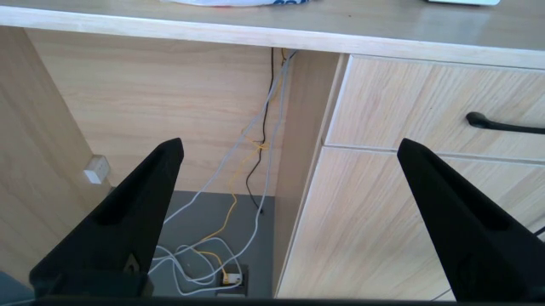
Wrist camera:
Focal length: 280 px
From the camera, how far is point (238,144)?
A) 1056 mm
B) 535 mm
A
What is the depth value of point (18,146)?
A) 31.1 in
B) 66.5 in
A
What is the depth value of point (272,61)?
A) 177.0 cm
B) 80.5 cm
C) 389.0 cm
B
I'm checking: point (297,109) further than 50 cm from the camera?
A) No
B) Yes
B
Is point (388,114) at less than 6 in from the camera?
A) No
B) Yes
A
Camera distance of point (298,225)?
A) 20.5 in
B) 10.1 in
A
